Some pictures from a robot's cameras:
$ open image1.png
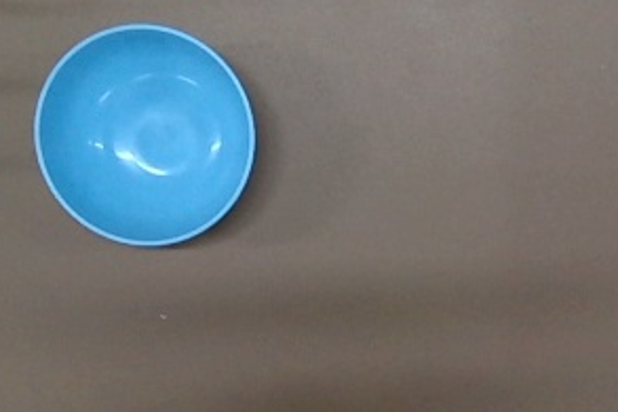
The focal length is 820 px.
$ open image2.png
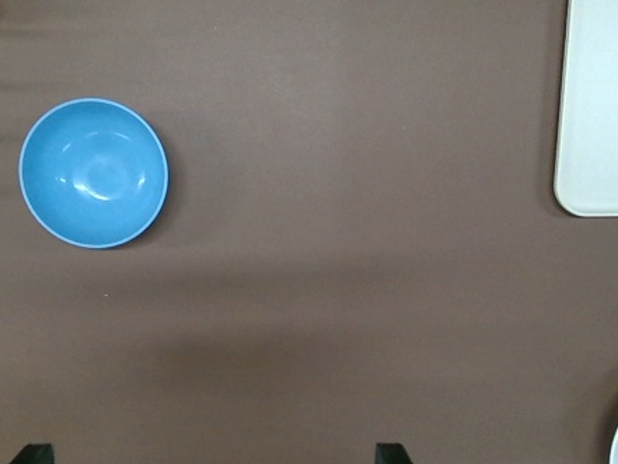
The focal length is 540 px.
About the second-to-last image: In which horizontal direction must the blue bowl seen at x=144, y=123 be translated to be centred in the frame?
right
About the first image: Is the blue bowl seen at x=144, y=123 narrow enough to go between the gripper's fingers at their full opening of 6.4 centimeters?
no
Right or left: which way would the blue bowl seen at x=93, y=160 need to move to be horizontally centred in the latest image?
right
